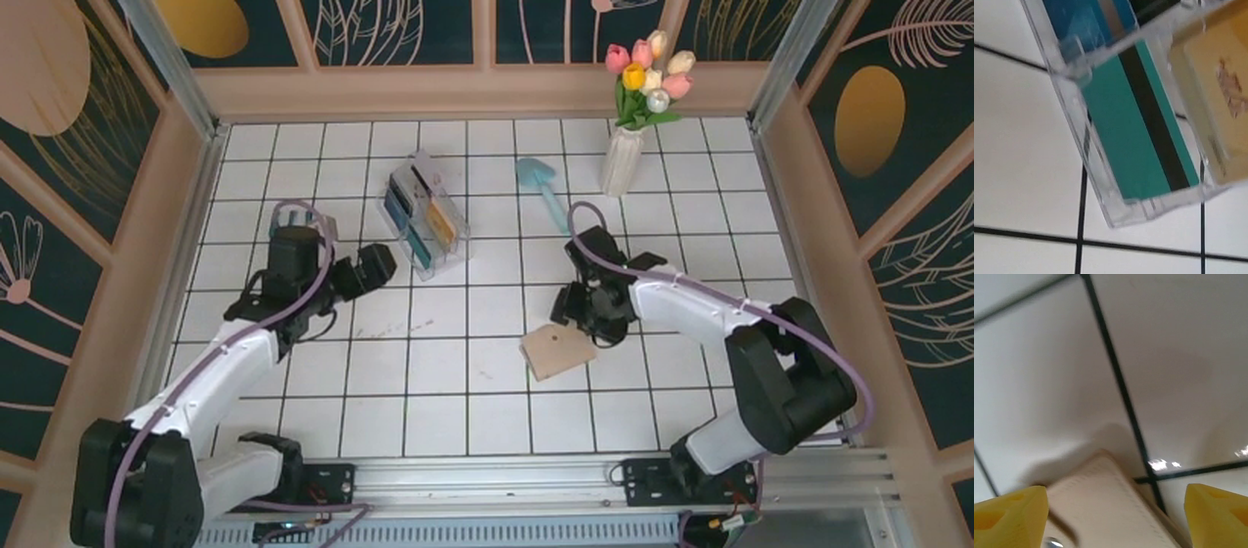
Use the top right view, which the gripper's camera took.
The rack at pixel column 1159, row 76 has a depth from the camera of 21.3 centimeters.
Pixel column 1190, row 239 has a depth from the camera of 26.7 centimeters.
Pixel column 1148, row 110 has a depth from the camera of 21.8 centimeters.
Pixel column 1221, row 35 has a depth from the camera of 21.6 centimeters.
Pixel column 1176, row 10 has a depth from the camera of 20.9 centimeters.
Pixel column 1081, row 212 has a depth from the camera of 22.5 centimeters.
From the camera's viewpoint, the closer of pixel column 1181, row 212 and pixel column 1110, row 12 is pixel column 1110, row 12.
